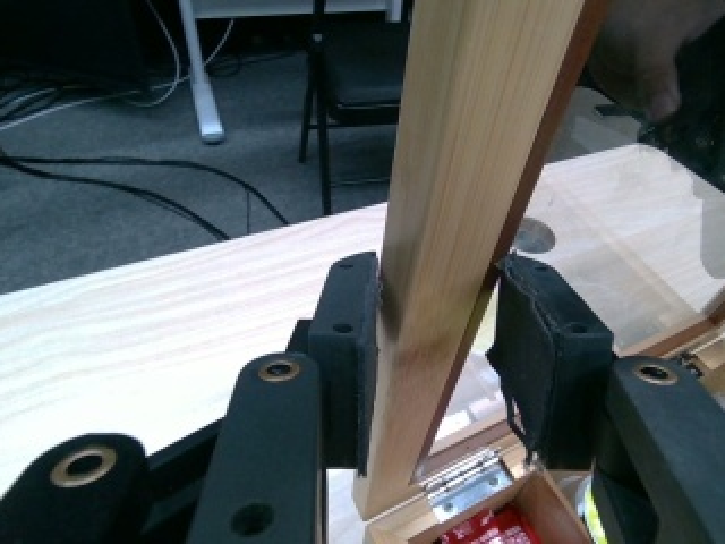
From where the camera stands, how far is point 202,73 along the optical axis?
70.92 inches

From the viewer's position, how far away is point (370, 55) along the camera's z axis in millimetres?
1174

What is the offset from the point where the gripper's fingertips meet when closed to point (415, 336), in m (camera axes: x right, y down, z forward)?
(-0.006, 0.007, 0.000)

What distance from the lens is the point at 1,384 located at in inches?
12.31

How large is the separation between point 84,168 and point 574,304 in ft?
5.48

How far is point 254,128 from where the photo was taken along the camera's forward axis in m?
1.70

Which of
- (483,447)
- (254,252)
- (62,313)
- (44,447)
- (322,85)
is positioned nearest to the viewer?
(483,447)

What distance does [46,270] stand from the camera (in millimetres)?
1212

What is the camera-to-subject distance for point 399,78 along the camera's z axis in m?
1.10

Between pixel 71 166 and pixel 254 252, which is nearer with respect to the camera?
pixel 254 252

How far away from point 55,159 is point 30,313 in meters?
1.39

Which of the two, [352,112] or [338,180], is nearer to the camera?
[352,112]

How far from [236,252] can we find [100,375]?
13.1cm

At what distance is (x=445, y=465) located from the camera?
0.677 feet

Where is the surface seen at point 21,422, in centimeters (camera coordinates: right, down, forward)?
(-19.5, 8.7, 29.6)

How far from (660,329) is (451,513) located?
0.15m

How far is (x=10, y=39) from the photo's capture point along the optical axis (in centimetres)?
159.4

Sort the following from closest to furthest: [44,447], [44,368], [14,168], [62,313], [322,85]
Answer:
[44,447] → [44,368] → [62,313] → [322,85] → [14,168]

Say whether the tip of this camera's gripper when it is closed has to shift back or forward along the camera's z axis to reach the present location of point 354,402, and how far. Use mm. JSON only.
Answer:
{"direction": "back", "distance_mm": 33}

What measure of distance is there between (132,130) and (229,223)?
1.889 feet

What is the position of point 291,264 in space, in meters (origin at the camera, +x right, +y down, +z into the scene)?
(-0.055, -0.006, 0.395)

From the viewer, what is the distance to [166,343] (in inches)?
13.31

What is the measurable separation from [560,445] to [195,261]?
355mm

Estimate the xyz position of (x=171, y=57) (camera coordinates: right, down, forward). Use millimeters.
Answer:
(-690, -778, 1833)

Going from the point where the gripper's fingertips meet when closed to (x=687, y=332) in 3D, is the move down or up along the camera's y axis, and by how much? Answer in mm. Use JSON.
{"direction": "down", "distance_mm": 26}

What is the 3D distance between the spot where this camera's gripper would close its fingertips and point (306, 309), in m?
0.26

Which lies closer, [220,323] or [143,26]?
[220,323]
